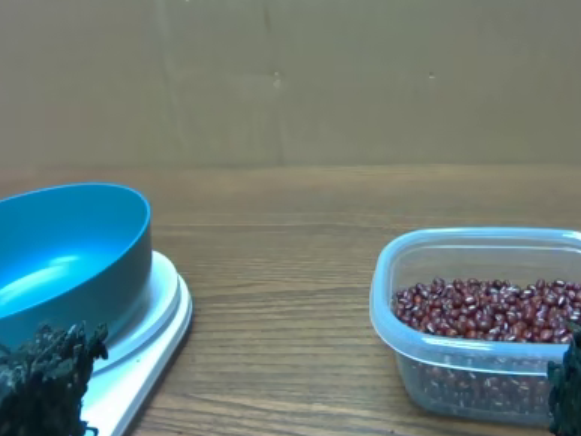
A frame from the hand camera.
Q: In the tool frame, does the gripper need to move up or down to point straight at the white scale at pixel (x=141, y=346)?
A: Move the gripper down.
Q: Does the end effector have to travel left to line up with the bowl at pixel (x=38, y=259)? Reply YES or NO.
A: YES
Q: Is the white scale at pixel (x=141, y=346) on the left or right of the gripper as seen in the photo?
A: Left, that's it.
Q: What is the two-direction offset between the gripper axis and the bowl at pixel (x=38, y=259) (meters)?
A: It's 0.232 meters left and 0.146 meters down.
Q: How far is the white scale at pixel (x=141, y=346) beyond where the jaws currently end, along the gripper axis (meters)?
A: Around 0.178 meters forward.
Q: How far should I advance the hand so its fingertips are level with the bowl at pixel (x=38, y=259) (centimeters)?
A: Around 24.9 centimeters forward.
